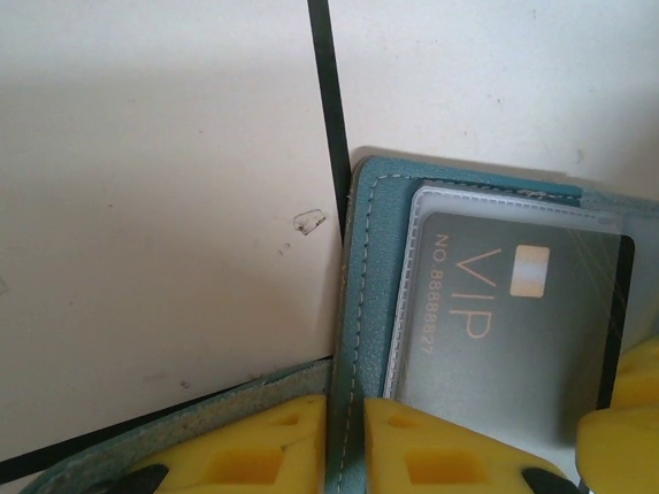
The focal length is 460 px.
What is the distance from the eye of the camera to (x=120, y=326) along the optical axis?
7.7 cm

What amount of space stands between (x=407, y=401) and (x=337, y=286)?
28mm

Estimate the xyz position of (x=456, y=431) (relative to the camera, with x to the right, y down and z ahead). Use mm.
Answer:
(21, 30, 73)

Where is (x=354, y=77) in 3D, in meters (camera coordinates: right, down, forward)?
(0.005, -0.032, 0.086)

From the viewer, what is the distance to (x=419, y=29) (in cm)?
9.0

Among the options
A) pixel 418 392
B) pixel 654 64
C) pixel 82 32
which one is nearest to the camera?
pixel 82 32

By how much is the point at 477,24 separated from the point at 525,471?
0.084 meters

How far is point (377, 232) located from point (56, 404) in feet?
0.207

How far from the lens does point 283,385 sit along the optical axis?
8.9 cm

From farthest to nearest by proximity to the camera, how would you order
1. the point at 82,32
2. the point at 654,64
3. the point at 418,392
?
the point at 654,64
the point at 418,392
the point at 82,32

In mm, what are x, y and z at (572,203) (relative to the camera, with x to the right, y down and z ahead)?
(56, -10, 103)

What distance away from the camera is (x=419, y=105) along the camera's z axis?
0.302ft

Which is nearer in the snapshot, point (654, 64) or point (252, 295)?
point (252, 295)

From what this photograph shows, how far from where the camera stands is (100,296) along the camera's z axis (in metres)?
0.076

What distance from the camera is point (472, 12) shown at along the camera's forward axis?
0.307 feet

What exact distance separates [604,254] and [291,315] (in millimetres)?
77

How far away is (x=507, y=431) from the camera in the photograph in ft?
0.334

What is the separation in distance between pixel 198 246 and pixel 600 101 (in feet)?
0.334

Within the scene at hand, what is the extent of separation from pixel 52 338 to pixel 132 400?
17 millimetres

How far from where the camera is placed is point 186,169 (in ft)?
0.255

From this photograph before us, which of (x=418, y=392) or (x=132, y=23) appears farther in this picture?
(x=418, y=392)

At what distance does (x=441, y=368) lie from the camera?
95 millimetres
